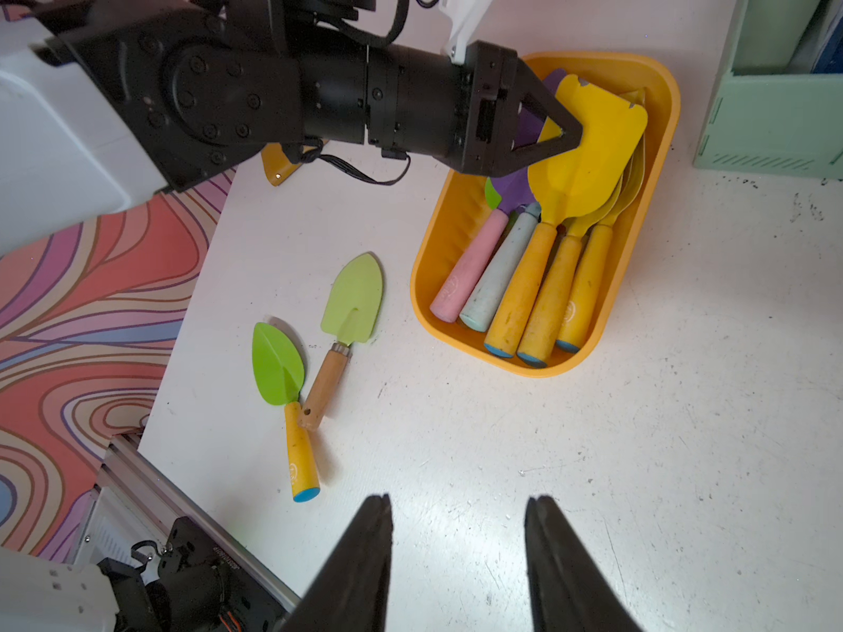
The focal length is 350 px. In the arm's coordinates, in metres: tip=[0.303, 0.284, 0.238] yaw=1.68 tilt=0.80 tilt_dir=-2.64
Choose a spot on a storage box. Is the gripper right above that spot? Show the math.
Storage box: pixel (617, 71)
Going straight down, the gripper lands at: (566, 449)
Offset right in the image ~ 0.066 m
Offset up in the image ~ 0.275 m
Image right, in the arm's axes = (cos(yaw), sin(yaw)) = (cos(1.68), sin(1.68)) = (-0.109, 0.994)
Image up, in the arm's axes = (-sin(yaw), cos(yaw)) = (-0.994, -0.109)
Move = offset right * image right + offset up * image up = 0.066 * (-0.109, 0.994) + 0.275 * (-0.994, -0.109) = (-0.281, 0.036) m
New position = tip + move = (0.303, 0.284) + (-0.281, 0.036) = (0.022, 0.320) m
Length of the move = sqrt((-0.281)**2 + 0.036**2) = 0.283 m
Lined up (within 0.02 m)? 0.283 >= 0.02, so no
